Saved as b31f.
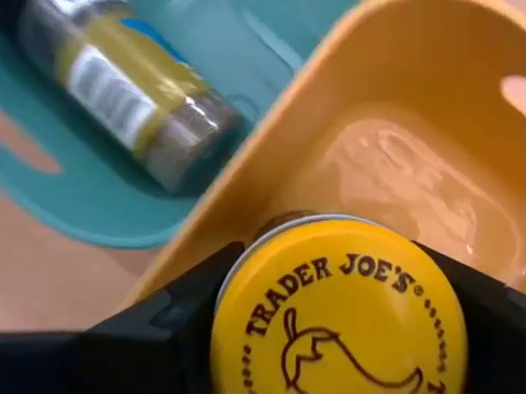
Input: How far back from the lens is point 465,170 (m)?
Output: approximately 0.155 meters
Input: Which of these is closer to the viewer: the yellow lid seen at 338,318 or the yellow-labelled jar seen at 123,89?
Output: the yellow lid
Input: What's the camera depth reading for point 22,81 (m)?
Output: approximately 0.152 meters
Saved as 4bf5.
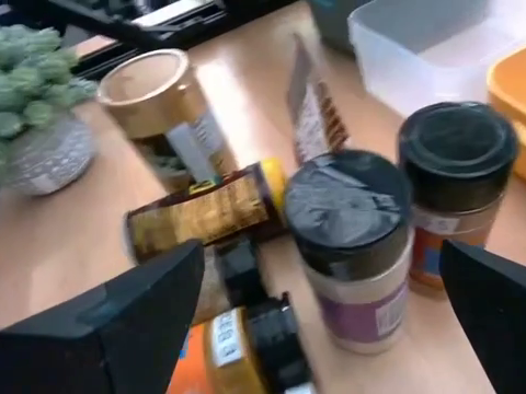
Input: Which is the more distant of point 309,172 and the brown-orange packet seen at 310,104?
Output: the brown-orange packet seen at 310,104
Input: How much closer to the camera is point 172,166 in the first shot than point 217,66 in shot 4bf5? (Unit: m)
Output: 0.301 meters
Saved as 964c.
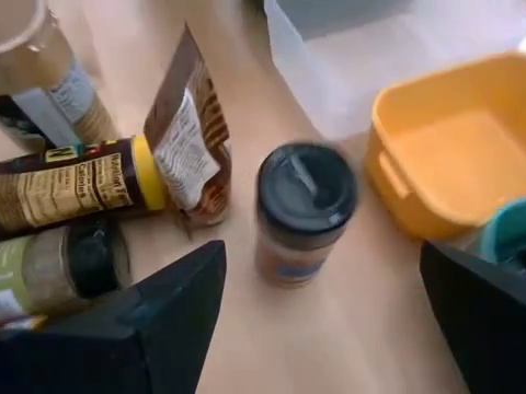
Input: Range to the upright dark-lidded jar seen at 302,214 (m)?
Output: approximately 0.140 meters
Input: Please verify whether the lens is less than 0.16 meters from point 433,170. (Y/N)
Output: N
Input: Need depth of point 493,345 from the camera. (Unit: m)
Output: approximately 0.071 meters
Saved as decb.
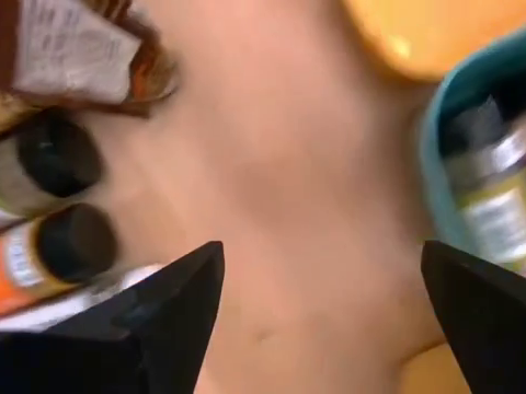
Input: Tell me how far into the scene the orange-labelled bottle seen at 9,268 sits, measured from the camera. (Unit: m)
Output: approximately 0.209 meters
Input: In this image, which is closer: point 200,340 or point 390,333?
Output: point 200,340
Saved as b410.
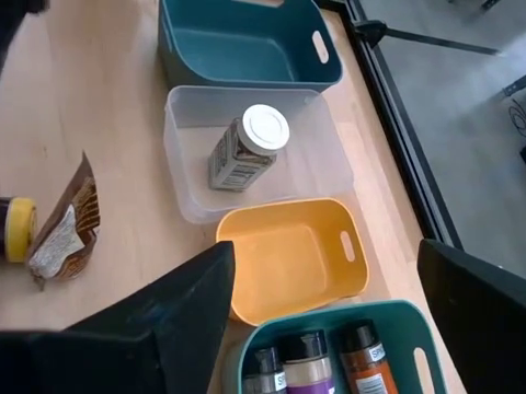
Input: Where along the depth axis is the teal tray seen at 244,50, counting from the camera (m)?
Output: approximately 0.481 meters
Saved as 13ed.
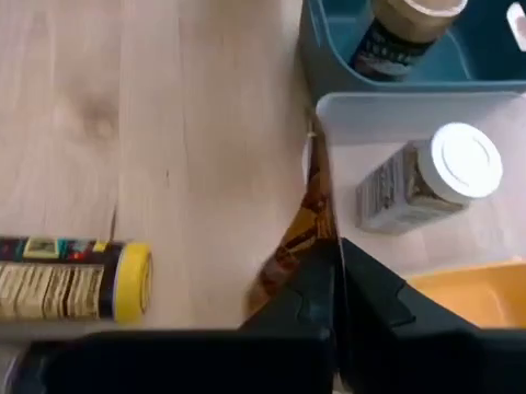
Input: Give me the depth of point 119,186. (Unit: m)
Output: approximately 0.268 meters
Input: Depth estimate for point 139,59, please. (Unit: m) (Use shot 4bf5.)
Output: approximately 0.238 meters
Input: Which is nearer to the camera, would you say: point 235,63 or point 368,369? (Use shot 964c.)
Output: point 368,369
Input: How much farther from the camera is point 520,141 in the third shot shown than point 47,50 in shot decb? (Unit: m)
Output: 0.137 meters
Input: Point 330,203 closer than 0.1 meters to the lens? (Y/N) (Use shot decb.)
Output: N
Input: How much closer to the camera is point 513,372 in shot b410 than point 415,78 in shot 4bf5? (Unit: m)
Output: 0.180 meters
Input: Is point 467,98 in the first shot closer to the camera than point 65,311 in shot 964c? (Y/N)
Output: Y
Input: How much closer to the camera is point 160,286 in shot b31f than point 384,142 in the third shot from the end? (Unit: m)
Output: 0.113 meters
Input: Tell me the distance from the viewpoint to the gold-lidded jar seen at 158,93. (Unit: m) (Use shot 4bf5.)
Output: approximately 0.203 meters
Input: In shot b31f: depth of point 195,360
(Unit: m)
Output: approximately 0.065 meters
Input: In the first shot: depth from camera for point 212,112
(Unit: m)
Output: approximately 0.143 meters
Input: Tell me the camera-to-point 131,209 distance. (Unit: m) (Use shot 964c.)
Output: approximately 0.225 meters
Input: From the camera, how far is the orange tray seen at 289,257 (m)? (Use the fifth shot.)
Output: approximately 0.397 meters
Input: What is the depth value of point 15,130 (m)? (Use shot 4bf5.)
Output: approximately 0.289 meters
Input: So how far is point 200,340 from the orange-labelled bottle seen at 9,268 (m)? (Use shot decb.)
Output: approximately 0.177 meters
